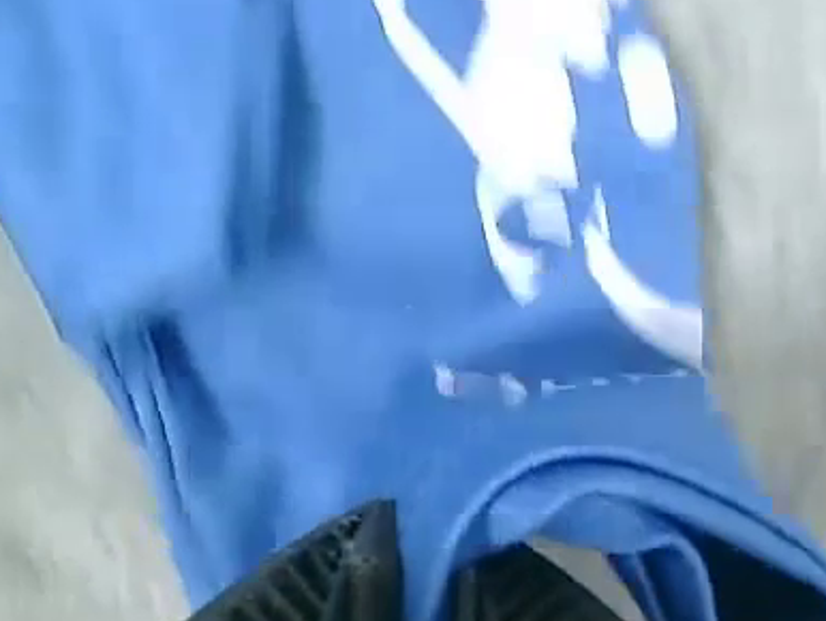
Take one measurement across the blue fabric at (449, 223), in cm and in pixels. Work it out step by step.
True size ~ 14.0 cm
Edges: (119, 406), (681, 95)
Apparent size = sqrt((681 - 119)**2 + (406 - 95)**2) = 642 px
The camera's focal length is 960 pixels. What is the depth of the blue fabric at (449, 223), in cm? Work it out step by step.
Distance from the camera = focal length * true size / apparent size = 960 * 14.0 / 642 = 20.9 cm
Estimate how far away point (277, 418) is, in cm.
20.3
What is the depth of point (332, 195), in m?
0.20
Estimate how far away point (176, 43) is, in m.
0.19
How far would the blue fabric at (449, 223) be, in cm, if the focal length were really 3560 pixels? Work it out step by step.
Distance from the camera = focal length * true size / apparent size = 3560 * 14.0 / 642 = 77.6 cm
